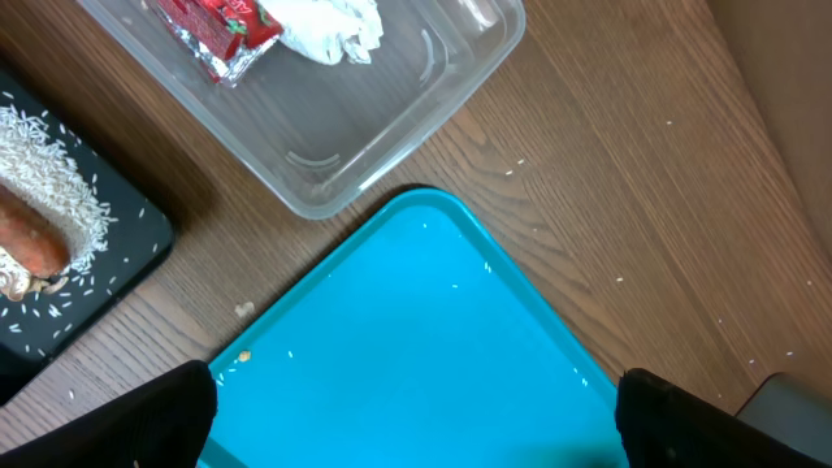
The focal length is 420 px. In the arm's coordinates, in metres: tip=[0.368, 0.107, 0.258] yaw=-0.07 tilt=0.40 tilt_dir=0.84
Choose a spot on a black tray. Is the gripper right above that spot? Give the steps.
Black tray: pixel (139, 235)
Spot straight below the gripper: (336, 233)
Gap right in the picture ~ -0.139 m
Gap up in the picture ~ 0.002 m
Picture right, in the arm's axes = (cos(yaw), sin(yaw)) = (cos(-0.07), sin(-0.07)) = (0.998, -0.070)
Picture up, in the arm's axes = (-sin(yaw), cos(yaw)) = (0.070, 0.998)
Move = gap right * picture right + gap up * picture up = -0.139 * (0.998, -0.070) + 0.002 * (0.070, 0.998) = (-0.139, 0.012) m
Goal = tip + move = (0.368, 0.107) + (-0.139, 0.012) = (0.229, 0.119) m
Length of the move = sqrt((-0.139)**2 + 0.012**2) = 0.140 m
Lined up (within 0.02 m)? 0.140 >= 0.02, so no
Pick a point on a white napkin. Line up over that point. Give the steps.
White napkin: pixel (333, 26)
Spot straight below the gripper: (336, 233)
Gap right in the picture ~ -0.003 m
Gap up in the picture ~ 0.144 m
Picture right, in the arm's axes = (cos(yaw), sin(yaw)) = (cos(-0.07), sin(-0.07)) = (0.998, -0.070)
Picture up, in the arm's axes = (-sin(yaw), cos(yaw)) = (0.070, 0.998)
Move = gap right * picture right + gap up * picture up = -0.003 * (0.998, -0.070) + 0.144 * (0.070, 0.998) = (0.007, 0.144) m
Goal = tip + move = (0.368, 0.107) + (0.007, 0.144) = (0.375, 0.251) m
Length of the move = sqrt(0.007**2 + 0.144**2) = 0.144 m
Already lined up (within 0.02 m)? 0.144 >= 0.02, so no
